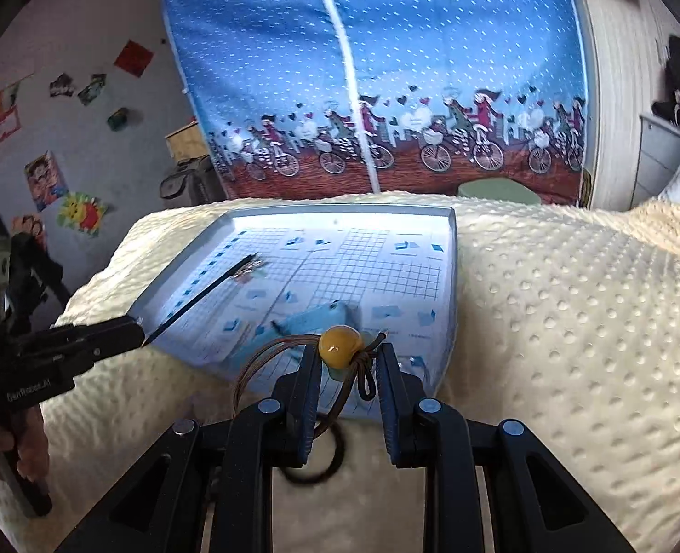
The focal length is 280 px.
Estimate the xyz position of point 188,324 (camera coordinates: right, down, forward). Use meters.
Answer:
(-0.177, 0.055, 0.293)

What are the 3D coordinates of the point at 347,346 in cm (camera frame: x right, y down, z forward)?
(0.3, 2.7, 10.8)

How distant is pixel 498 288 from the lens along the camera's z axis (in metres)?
0.23

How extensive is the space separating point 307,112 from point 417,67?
1.305 ft

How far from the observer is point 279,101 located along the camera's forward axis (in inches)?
33.53

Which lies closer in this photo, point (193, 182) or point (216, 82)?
point (216, 82)

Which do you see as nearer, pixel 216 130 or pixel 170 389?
pixel 170 389

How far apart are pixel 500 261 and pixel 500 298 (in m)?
0.05

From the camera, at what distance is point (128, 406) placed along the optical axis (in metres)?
0.21

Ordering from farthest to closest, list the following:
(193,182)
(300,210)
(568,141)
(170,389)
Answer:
(193,182) > (568,141) > (300,210) > (170,389)

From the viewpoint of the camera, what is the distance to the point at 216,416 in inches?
7.84

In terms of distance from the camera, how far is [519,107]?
1.963 ft

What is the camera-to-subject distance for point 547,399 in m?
0.14

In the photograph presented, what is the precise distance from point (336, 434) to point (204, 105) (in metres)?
1.31

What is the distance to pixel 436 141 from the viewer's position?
77.1cm

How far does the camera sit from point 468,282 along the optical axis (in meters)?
0.25

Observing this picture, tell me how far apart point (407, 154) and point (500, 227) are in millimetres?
644

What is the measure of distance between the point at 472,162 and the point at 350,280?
0.74 meters

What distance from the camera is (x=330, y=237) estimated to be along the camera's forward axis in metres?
0.36

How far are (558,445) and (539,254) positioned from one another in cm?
18.9

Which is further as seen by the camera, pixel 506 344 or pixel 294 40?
pixel 294 40

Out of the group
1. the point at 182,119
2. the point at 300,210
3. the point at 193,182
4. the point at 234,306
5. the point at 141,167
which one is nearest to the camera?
the point at 234,306

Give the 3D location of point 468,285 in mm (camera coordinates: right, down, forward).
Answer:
(119, 8, 244)
